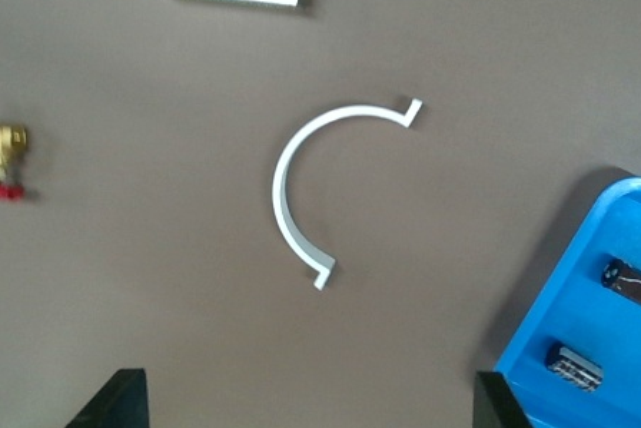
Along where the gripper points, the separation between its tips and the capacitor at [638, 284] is 334 millimetres.
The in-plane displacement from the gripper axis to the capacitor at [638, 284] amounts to 277 millimetres right and 52 millimetres down.
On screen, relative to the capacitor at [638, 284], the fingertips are lower.
